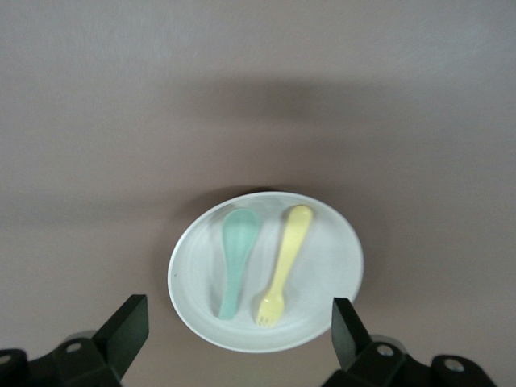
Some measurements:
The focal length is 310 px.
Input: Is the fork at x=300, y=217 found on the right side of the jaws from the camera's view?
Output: yes
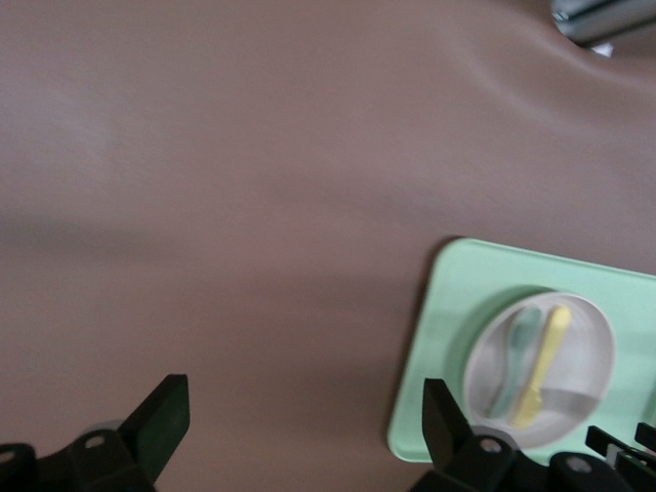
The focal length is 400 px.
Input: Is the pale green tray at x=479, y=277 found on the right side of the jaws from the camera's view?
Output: yes
